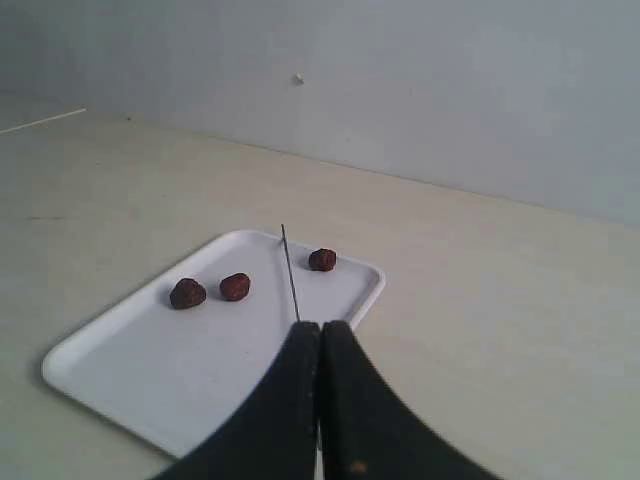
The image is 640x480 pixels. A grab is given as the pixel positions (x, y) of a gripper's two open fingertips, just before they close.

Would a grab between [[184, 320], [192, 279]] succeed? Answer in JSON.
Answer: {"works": true}

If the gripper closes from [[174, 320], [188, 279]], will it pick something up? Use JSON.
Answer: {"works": true}

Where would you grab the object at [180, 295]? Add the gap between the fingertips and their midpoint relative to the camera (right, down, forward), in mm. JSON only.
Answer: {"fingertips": [[163, 318], [208, 279]], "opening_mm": 63, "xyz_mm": [-117, 70, 442]}

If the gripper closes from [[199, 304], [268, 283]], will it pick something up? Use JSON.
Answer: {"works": false, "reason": "blocked"}

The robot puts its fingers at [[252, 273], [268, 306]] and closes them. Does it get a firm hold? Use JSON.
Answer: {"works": false, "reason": "slips"}

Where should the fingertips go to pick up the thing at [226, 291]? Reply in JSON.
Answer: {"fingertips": [[211, 285], [256, 306]]}

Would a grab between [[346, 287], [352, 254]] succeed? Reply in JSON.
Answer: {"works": false, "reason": "misses"}

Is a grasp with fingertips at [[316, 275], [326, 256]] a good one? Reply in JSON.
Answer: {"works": true}

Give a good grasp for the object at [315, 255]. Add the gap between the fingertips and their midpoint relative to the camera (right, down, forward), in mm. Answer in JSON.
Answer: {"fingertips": [[303, 257], [341, 273]], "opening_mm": 47, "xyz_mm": [3, 45, 493]}

